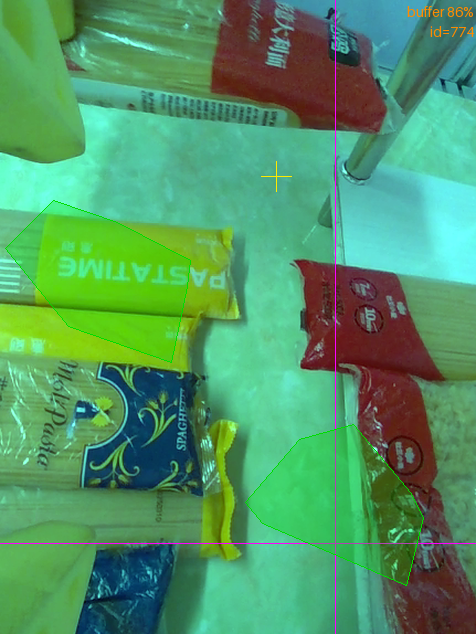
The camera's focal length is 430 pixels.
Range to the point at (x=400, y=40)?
26.5 inches
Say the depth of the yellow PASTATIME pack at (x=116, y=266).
13.3 inches
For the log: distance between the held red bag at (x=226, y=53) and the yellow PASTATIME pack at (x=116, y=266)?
6.6 inches
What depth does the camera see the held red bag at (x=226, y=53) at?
9.9 inches
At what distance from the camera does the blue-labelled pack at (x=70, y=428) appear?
9.9 inches
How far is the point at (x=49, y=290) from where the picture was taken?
12.7 inches
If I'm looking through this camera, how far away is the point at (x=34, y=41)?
2.9 inches
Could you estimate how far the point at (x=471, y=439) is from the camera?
10.3 inches
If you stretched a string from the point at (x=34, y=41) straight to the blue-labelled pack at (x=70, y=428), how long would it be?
8.7 inches
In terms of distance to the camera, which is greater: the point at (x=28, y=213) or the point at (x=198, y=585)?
the point at (x=28, y=213)
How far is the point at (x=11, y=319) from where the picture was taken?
11.8 inches
